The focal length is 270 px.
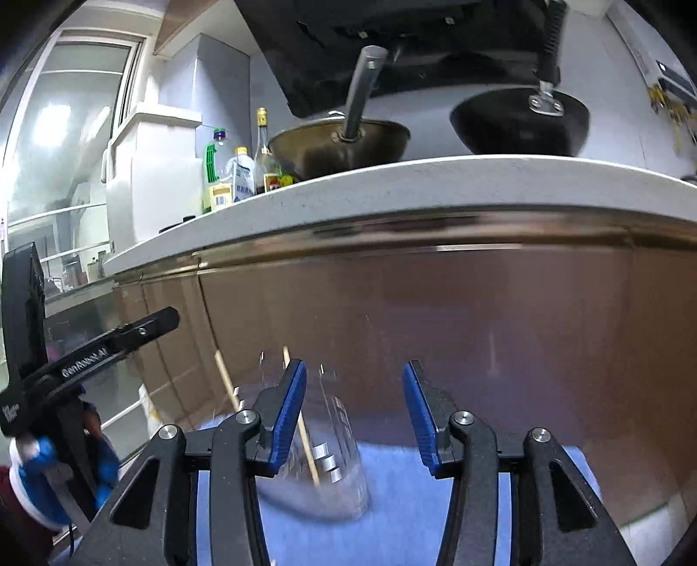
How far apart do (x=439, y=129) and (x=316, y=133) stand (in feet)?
1.480

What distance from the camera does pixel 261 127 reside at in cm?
62.3

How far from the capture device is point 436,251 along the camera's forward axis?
237 millimetres

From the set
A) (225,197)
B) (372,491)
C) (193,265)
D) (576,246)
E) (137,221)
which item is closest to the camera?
(576,246)

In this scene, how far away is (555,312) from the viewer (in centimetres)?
20.9

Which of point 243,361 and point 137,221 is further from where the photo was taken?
point 137,221

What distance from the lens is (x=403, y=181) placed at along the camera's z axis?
221 mm

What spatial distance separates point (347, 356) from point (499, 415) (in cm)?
19.7

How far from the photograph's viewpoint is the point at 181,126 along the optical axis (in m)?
0.503

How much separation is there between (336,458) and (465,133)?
56.9cm

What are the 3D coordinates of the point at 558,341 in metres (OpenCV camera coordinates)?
(0.208, 0.045, 0.214)

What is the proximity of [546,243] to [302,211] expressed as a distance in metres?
0.242

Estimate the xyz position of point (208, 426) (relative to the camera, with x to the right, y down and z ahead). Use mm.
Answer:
(-262, 232, 389)

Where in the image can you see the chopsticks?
(305, 440)

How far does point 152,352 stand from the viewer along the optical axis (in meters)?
0.533

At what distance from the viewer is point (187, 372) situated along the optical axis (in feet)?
1.557

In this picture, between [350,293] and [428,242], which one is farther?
[350,293]

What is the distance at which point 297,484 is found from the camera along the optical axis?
20.2 cm
